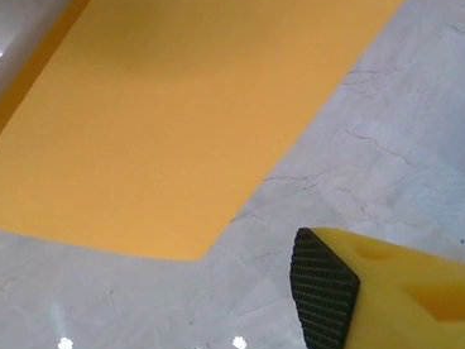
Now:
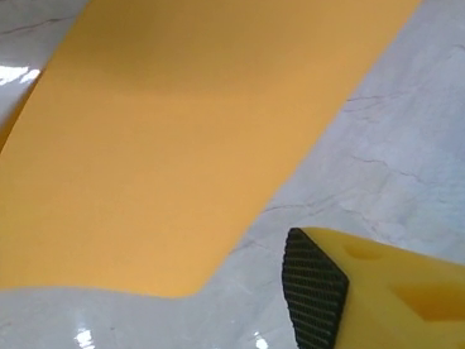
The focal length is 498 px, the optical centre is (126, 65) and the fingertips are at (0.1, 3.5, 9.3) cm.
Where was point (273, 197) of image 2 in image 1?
[272, 168]
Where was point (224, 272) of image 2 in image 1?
[222, 241]
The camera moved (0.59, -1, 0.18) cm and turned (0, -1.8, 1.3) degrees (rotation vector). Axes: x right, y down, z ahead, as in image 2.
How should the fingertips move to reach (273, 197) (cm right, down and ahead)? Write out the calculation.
Match in image 1: (272, 168)
Lens distortion: small
With the camera's turn undone = (272, 168) rotated by (0, 1.8, -1.3) degrees = (291, 165)
Disparity in y = 165 - 197 = -32 px
Pixels from centre = 165 - 65 = 100 px
Depth = (focal length * move down - pixels from centre * move ahead) / disparity = (498 * (-1) - 100 * 0.18) / (-32) = (-498 - 18) / (-32) = -516 / (-32) = 16.1 cm
Right of the camera = (x - centre x) * depth / focal length = (273 - 126) * 16.1 / 498 = 4.8 cm
Down from the camera = (y - centre y) * depth / focal length = (197 - 65) * 16.1 / 498 = 4.3 cm
Offset = (right, down, depth) - fingertips = (4.8, 4.3, 16.1) - (0.1, 3.5, 9.3) = (4.7, 0.8, 6.8) cm
Would closing now pinch that exact spot? no
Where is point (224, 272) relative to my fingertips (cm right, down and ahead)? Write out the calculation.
Match in image 1: (222, 241)
Lens distortion: small
With the camera's turn undone = (222, 241) rotated by (0, 1.8, -1.3) degrees = (242, 240)
Disparity in y = 240 - 272 = -32 px
Pixels from centre = 240 - 65 = 175 px
Depth = (focal length * move down - pixels from centre * move ahead) / disparity = (498 * (-1) - 175 * 0.18) / (-32) = (-498 - 31.5) / (-32) = -529.5 / (-32) = 16.5 cm
Right of the camera = (x - centre x) * depth / focal length = (224 - 126) * 16.5 / 498 = 3.2 cm
Down from the camera = (y - centre y) * depth / focal length = (272 - 65) * 16.5 / 498 = 6.9 cm
Offset = (right, down, depth) - fingertips = (3.2, 6.9, 16.5) - (0.1, 3.5, 9.3) = (3.1, 3.4, 7.2) cm
Would closing now pinch that exact spot? no
